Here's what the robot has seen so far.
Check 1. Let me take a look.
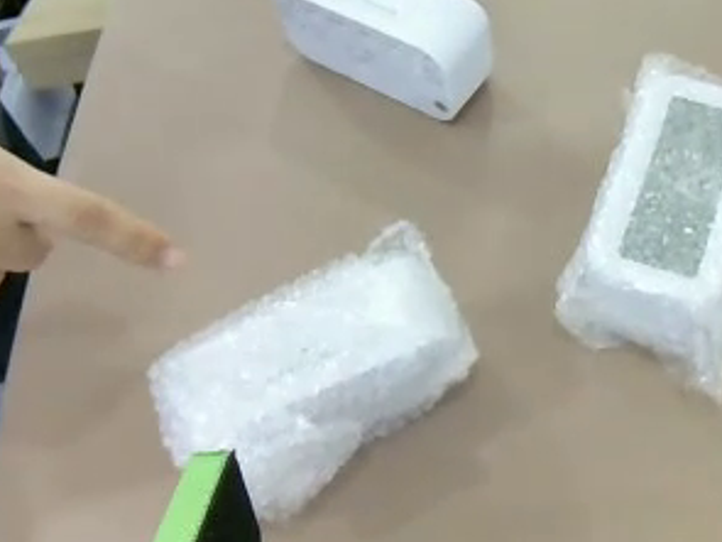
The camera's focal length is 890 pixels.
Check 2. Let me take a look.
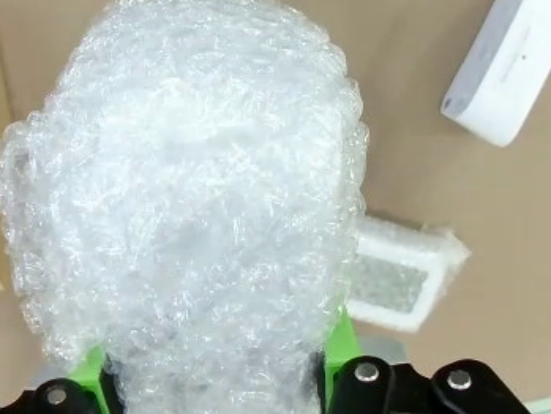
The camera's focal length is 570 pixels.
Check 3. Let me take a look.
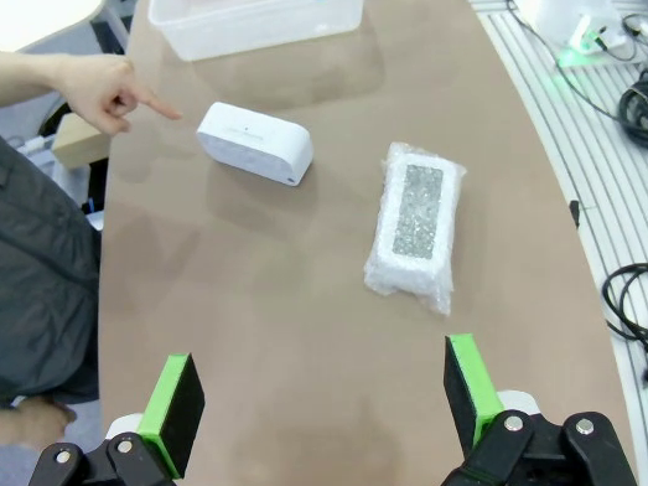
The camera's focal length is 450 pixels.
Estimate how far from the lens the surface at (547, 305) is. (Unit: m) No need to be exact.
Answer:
0.47 meters, roughly.
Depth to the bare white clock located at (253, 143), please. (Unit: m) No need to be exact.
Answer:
Looks like 0.50 meters.
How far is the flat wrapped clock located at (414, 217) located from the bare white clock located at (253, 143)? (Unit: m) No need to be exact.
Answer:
They're about 0.20 meters apart.
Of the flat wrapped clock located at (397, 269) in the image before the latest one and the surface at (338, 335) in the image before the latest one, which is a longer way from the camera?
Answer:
That's the flat wrapped clock located at (397, 269) in the image before the latest one.
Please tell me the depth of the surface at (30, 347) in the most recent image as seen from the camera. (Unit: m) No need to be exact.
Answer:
0.49 meters.
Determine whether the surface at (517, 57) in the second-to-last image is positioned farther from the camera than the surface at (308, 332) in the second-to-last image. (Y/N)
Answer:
Y
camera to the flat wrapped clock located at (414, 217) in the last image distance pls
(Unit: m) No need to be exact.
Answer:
I'd say 0.46 meters.
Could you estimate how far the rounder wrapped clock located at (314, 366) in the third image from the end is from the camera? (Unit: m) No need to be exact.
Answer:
0.40 meters, roughly.
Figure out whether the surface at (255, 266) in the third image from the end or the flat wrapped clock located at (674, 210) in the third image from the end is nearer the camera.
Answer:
The closer one is the flat wrapped clock located at (674, 210) in the third image from the end.
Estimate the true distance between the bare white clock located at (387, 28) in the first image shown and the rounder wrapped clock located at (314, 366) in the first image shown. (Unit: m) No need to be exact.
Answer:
The distance is about 0.21 meters.
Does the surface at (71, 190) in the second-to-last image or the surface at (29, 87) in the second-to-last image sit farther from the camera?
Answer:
The surface at (29, 87) in the second-to-last image is further.
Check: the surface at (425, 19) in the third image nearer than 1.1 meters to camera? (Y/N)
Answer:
Y
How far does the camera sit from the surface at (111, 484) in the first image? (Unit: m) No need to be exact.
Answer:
It's roughly 0.47 meters from the lens.
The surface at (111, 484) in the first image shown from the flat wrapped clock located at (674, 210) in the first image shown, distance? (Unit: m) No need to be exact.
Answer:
Close to 0.33 meters.
